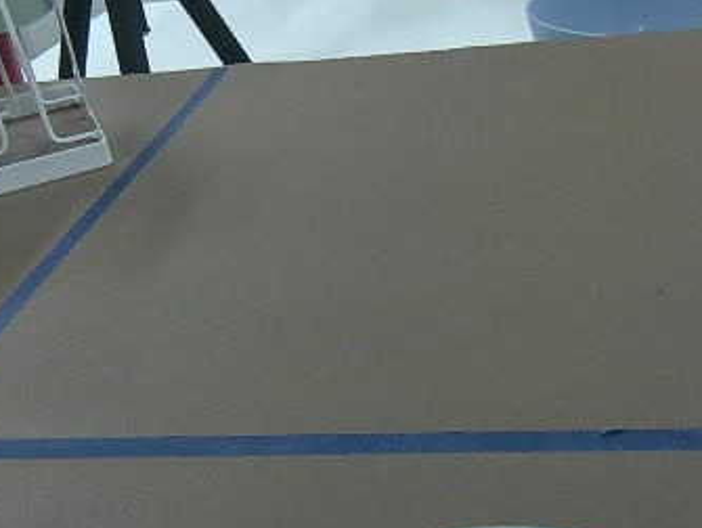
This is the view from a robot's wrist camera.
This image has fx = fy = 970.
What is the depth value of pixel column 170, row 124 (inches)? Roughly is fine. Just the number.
23

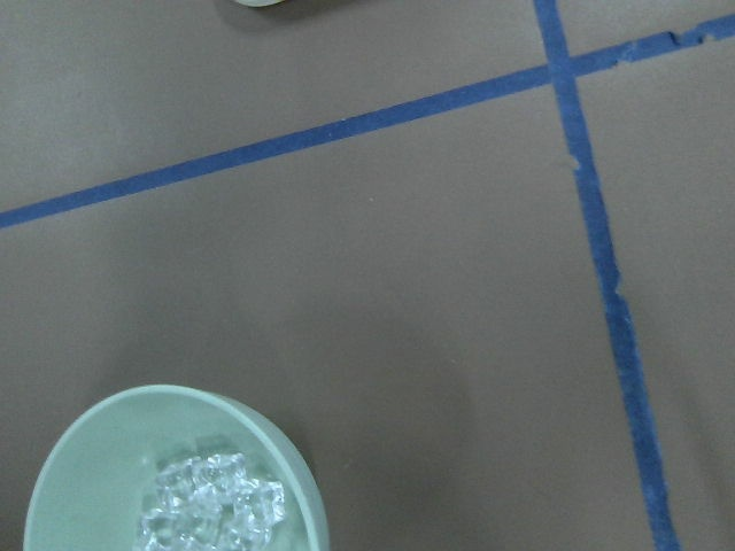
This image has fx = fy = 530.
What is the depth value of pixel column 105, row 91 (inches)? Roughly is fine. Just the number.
12

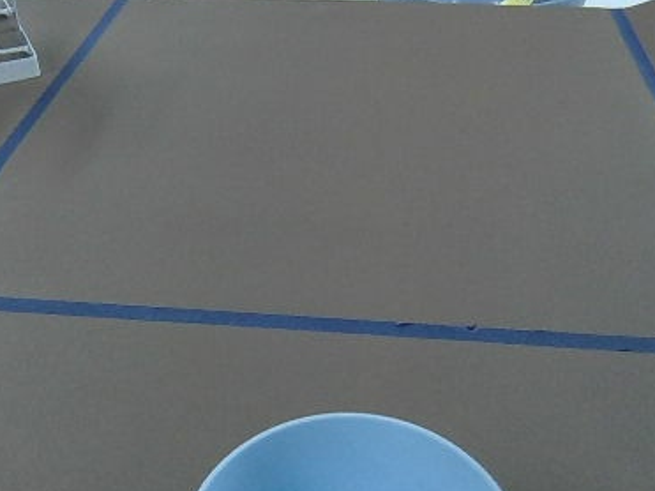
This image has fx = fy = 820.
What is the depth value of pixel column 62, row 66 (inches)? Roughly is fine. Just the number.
23

